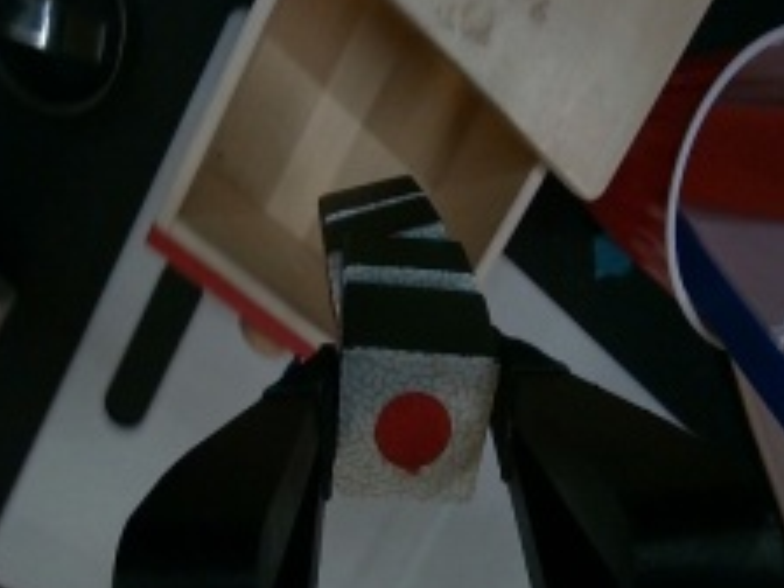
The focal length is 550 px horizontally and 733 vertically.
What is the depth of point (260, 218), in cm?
28.5
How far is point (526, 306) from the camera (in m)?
0.347
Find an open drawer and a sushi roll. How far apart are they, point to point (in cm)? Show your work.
Open drawer: at (348, 117), depth ≈ 29.6 cm
Sushi roll: at (414, 411), depth ≈ 12.0 cm
Offset in the image plane ≈ 9.5 cm
Depth offset = 29.6 − 12.0 = 17.6 cm
Total distance = √(offset in the image plane² + depth offset²) = √(9.5² + 17.6²) = 20.0 cm
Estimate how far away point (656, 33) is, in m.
0.210
